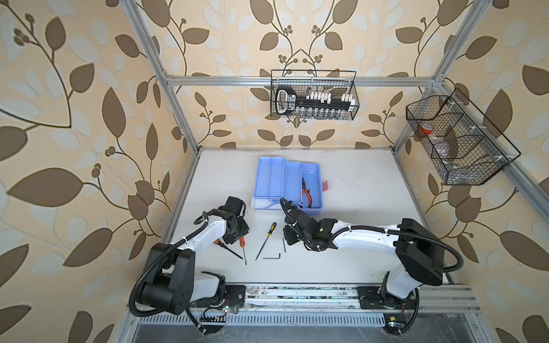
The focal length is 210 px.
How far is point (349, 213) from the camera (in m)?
0.970
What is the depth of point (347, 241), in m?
0.557
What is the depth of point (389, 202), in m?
1.007
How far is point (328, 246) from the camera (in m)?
0.604
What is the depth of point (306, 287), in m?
0.785
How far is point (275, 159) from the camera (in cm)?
102.6
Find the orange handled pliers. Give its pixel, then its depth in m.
(304, 190), 1.032 m
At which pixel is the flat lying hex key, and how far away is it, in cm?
(278, 258), 84.2 cm
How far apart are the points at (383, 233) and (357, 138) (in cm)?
81.7
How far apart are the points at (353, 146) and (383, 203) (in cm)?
39.1
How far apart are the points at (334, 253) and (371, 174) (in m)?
0.476
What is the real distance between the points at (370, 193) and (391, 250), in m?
0.610
